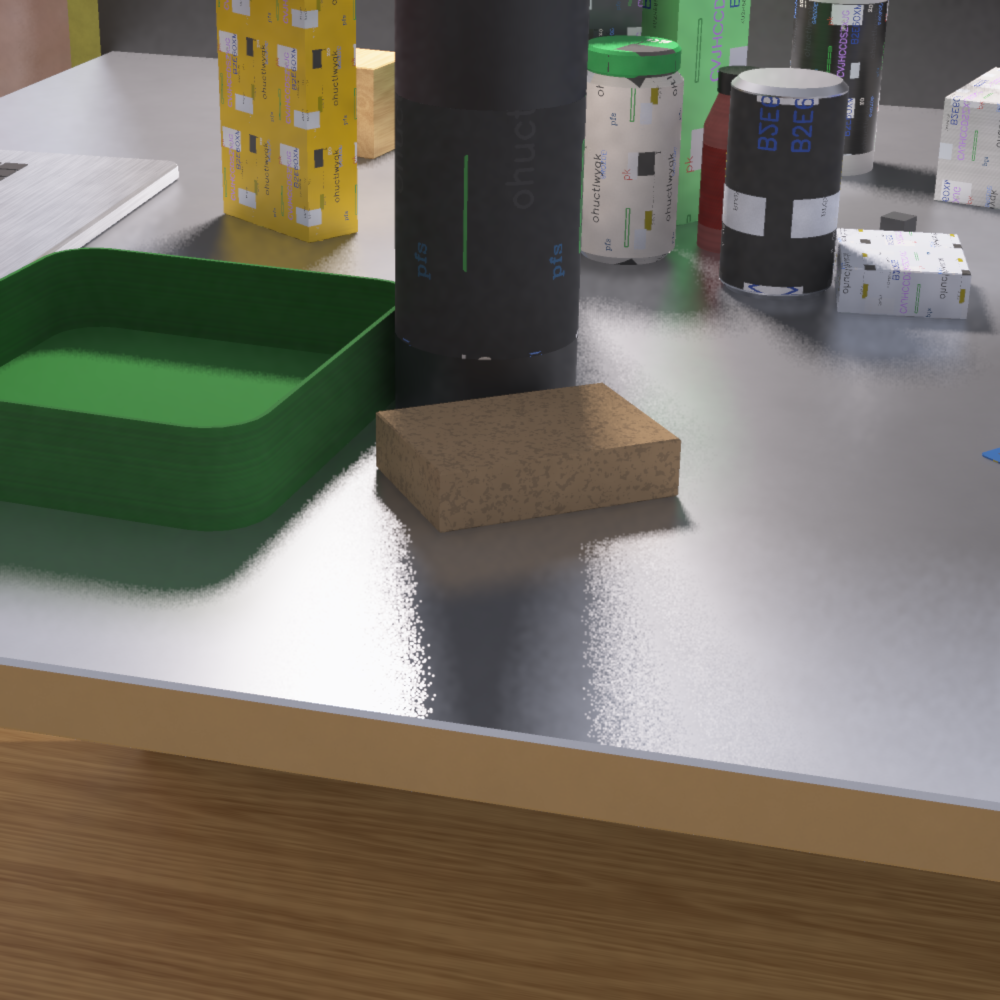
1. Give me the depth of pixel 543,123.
34.3 in
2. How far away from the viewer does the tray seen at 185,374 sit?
39.0 in
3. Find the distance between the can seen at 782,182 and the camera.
43.4 in
